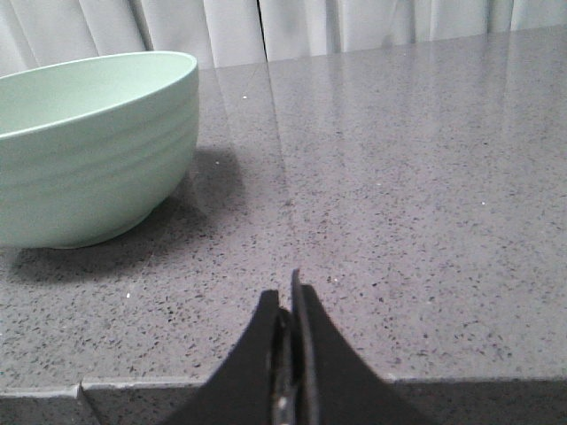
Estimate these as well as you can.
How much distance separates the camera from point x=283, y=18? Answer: Estimated at 27.7 in.
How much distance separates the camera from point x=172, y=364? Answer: Estimated at 7.8 in.
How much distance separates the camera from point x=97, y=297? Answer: Estimated at 9.7 in.
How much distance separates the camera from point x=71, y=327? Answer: Estimated at 9.0 in.
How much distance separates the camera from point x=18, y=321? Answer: Estimated at 9.4 in.
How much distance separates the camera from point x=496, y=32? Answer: Estimated at 27.1 in.
